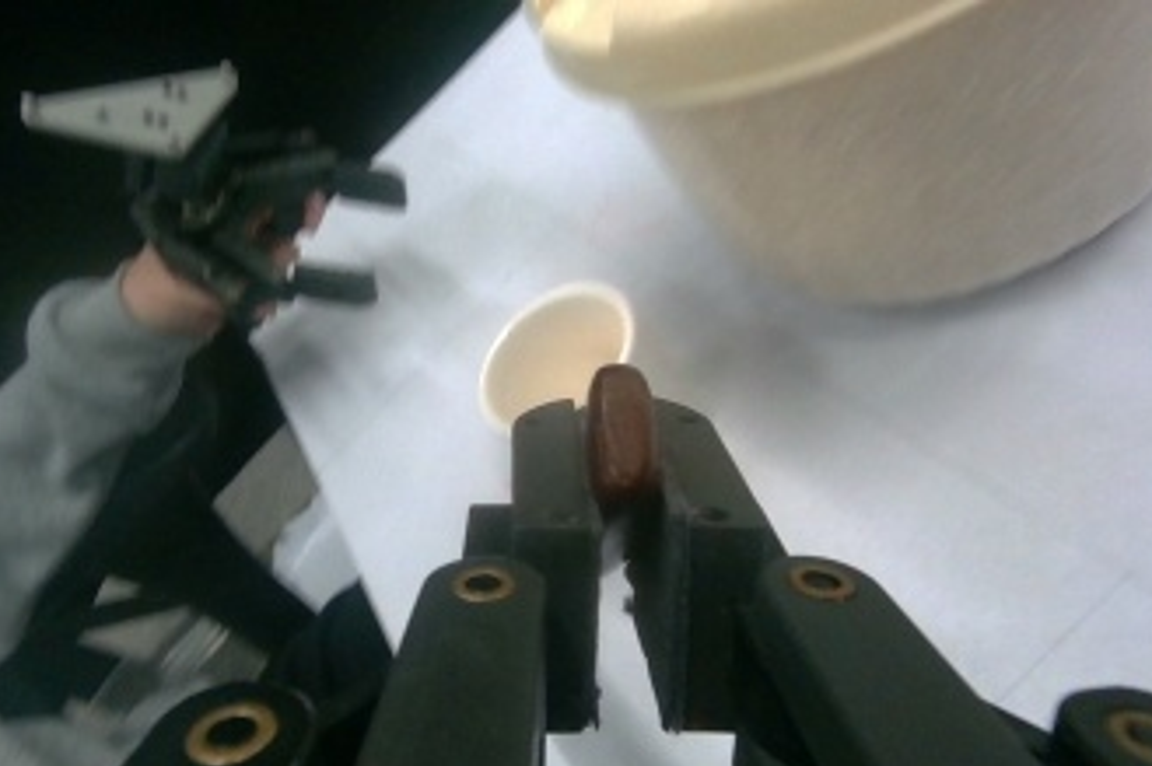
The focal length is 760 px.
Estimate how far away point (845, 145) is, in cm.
20.1
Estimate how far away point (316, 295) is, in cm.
38.7
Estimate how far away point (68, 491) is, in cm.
47.9
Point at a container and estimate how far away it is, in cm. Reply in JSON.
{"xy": [908, 141], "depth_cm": 19.7}
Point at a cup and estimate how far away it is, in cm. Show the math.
Location: (568, 337)
Endpoints: (484, 417), (618, 294)
Size in pixels = √((618 - 484)² + (417 - 294)²) = 182 px
Actual size ≈ 6.4 cm
Depth = focal length × actual size / size in pixels = 760 × 6.4 / 182 = 26.7 cm
